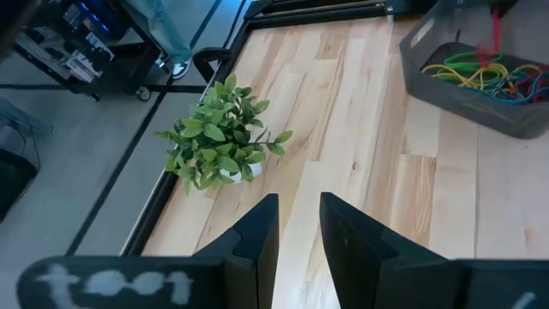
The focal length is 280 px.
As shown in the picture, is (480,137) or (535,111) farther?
(480,137)

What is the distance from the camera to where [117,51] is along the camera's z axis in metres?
2.325

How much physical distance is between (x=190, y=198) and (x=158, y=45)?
2.105m

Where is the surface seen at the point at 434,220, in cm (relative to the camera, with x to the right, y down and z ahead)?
(18.9, 7.5, 32.9)

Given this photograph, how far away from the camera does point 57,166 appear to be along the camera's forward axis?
86.68 inches

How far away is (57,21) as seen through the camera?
5.671ft

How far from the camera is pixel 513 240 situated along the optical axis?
11.53 inches

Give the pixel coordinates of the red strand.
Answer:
(495, 26)

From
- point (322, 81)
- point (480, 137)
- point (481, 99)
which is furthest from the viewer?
point (322, 81)

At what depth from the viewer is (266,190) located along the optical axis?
1.408 feet

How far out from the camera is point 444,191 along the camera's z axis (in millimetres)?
340

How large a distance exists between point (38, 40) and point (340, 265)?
2849mm

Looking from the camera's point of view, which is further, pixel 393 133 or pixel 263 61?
pixel 263 61

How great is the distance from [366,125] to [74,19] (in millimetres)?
2490

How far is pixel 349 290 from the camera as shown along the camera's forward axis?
76 mm

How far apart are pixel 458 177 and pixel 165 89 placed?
2.236m

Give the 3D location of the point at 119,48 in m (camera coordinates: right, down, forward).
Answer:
(-1.313, -0.913, 2.310)

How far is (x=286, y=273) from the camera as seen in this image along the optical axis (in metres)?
0.358
